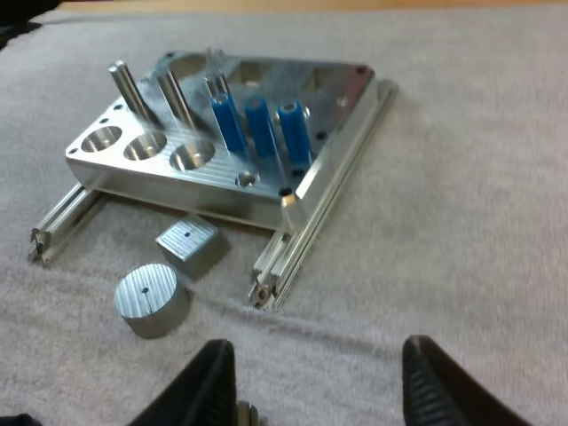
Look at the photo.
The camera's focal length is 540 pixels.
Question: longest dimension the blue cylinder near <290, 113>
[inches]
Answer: It comes to about 2.0 inches.

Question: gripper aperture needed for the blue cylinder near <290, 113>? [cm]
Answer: 1.8 centimetres wide.

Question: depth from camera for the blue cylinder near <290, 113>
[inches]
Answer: It's 15.7 inches away.

